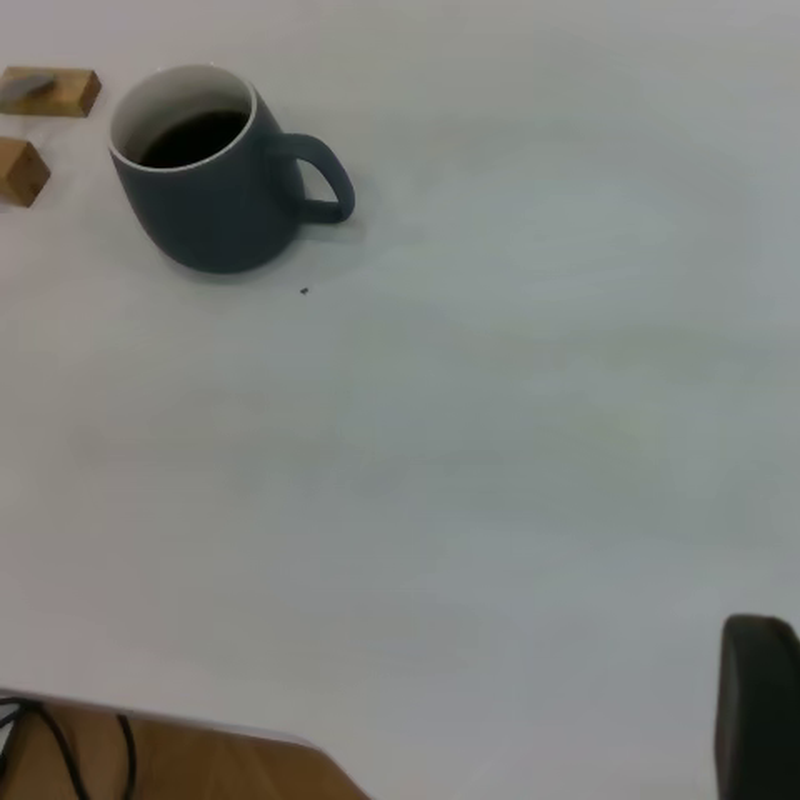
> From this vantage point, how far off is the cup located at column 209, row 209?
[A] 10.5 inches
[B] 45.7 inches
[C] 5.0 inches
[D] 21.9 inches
[D] 21.9 inches
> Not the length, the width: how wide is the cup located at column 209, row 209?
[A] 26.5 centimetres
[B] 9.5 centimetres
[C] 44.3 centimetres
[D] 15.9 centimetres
[B] 9.5 centimetres
